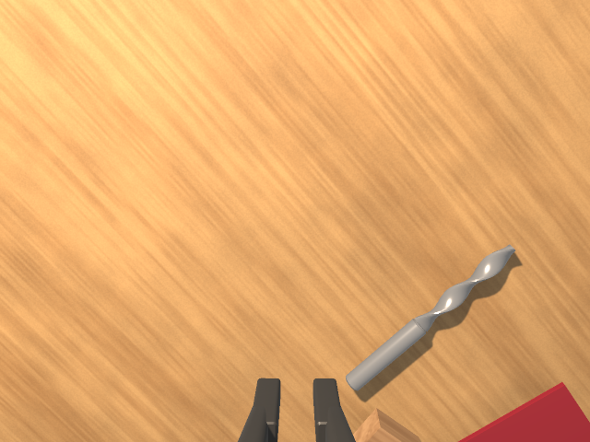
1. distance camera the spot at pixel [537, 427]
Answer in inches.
approximately 10.8 inches
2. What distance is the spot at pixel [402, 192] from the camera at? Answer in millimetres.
approximately 252 millimetres
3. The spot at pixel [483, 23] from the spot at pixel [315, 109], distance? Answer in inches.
approximately 3.1 inches
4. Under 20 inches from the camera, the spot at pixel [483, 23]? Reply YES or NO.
YES
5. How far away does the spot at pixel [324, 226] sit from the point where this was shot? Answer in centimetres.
approximately 25.7 centimetres
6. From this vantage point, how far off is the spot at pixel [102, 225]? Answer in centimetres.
approximately 26.0 centimetres
